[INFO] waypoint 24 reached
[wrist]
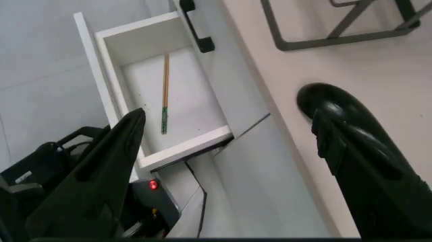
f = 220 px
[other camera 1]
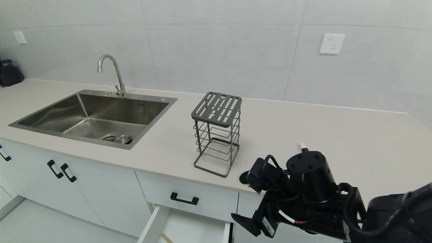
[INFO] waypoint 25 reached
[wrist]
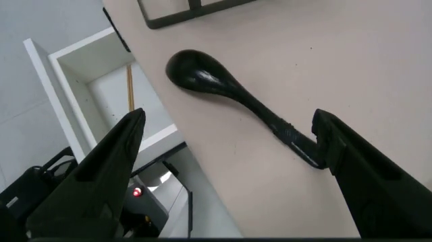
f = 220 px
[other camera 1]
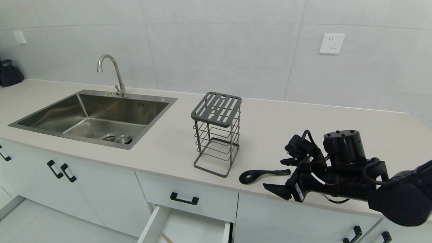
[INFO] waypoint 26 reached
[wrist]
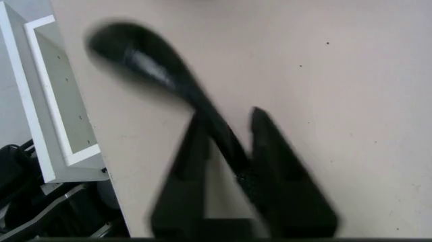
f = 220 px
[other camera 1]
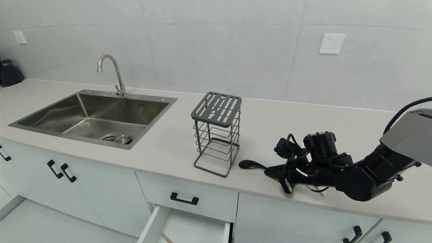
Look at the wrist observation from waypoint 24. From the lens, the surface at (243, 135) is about 34 centimeters away.
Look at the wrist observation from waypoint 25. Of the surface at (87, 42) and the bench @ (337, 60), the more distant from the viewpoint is the surface at (87, 42).
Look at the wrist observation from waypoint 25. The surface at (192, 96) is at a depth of 19 centimeters.
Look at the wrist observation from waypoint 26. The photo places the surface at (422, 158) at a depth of 12 centimeters.
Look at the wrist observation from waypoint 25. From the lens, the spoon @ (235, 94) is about 17 centimeters away.
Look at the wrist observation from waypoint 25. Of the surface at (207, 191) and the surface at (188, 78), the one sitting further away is the surface at (207, 191).
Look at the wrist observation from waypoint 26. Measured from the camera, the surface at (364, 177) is 11 centimeters away.
